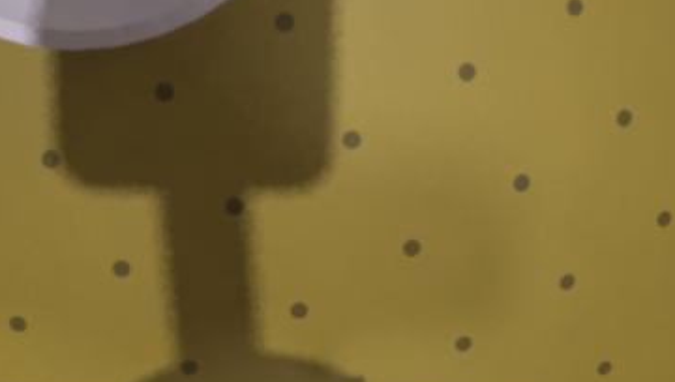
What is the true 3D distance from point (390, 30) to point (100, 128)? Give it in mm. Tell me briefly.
Close to 56 mm.

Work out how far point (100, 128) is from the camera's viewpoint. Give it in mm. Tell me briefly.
Its depth is about 142 mm.

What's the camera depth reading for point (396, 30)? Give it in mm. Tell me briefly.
145 mm from the camera.

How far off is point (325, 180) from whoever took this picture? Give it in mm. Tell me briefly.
Point (325, 180) sits about 151 mm away.

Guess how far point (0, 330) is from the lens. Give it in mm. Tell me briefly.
That's 151 mm.

